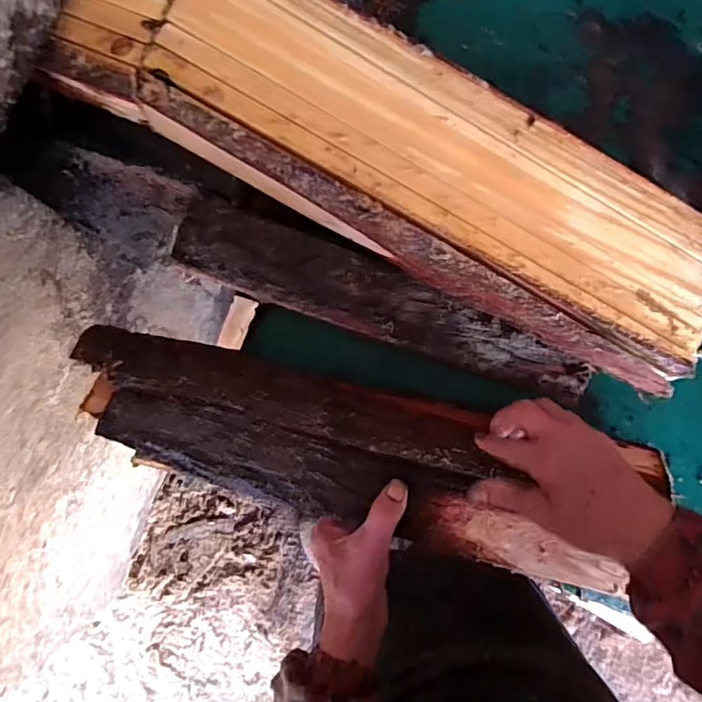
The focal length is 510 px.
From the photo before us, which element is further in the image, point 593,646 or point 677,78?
point 593,646

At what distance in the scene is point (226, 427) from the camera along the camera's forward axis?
446 millimetres

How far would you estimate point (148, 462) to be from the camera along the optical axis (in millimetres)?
446

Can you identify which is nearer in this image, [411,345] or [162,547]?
[411,345]

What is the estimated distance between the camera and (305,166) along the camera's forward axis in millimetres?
430

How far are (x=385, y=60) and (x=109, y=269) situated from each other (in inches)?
16.08

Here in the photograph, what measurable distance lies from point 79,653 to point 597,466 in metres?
1.354

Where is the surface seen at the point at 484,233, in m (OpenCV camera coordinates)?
(0.115, -0.101, 0.438)

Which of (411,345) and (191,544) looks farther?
(191,544)

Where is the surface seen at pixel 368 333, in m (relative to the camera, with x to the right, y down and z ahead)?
(0.017, -0.017, 0.492)

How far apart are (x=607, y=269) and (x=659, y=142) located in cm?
19.5

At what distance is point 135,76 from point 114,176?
0.127m

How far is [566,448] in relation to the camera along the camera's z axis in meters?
0.378

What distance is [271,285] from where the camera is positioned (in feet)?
1.592

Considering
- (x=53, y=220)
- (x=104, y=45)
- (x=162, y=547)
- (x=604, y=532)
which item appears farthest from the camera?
(x=162, y=547)

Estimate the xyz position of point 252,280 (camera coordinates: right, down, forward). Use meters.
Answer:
(-0.094, -0.067, 0.485)

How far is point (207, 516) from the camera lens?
49.42 inches

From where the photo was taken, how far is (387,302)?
1.618ft

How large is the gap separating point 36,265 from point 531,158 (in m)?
0.477

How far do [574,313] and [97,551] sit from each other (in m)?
0.930

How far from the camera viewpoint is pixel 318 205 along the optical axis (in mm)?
451

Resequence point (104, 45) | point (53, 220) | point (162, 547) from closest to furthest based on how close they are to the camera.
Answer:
point (104, 45), point (53, 220), point (162, 547)

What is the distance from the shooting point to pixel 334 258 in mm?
486
